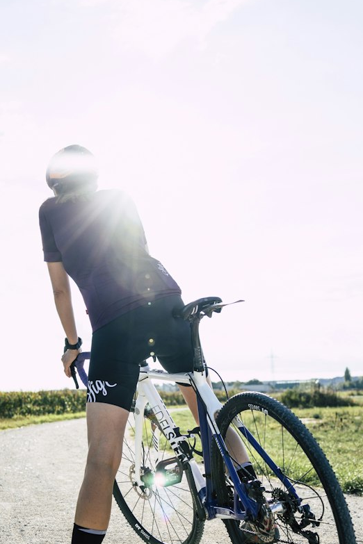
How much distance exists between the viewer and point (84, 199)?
10.3 ft

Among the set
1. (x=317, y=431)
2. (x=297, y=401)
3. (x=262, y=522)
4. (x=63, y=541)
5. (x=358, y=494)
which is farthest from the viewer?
(x=297, y=401)

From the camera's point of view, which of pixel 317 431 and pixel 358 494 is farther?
pixel 317 431

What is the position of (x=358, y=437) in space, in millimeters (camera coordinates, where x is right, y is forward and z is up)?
(3914, 12050, -3695)

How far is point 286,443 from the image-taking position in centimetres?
306

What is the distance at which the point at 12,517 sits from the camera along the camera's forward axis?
4.59 metres

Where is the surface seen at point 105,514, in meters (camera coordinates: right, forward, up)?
(-0.39, 2.70, -1.25)

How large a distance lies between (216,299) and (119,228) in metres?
0.67

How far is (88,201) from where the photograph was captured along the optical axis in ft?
10.3

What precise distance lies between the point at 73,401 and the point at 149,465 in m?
27.2

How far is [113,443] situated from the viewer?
109 inches

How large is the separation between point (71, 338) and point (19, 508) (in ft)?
8.27

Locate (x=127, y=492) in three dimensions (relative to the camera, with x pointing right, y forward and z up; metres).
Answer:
(-0.41, 4.00, -1.68)

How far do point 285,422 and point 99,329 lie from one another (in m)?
1.09

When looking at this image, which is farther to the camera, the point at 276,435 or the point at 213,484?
the point at 276,435

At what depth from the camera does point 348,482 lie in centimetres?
629

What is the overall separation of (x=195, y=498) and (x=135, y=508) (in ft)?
3.28

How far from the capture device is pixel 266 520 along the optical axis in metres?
2.64

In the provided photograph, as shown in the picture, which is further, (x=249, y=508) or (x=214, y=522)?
(x=214, y=522)

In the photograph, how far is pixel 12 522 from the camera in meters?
4.42

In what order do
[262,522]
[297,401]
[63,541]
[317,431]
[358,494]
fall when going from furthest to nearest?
[297,401] > [317,431] > [358,494] > [63,541] > [262,522]

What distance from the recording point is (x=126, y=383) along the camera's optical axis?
2.85 m

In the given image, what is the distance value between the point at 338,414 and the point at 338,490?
16713 mm
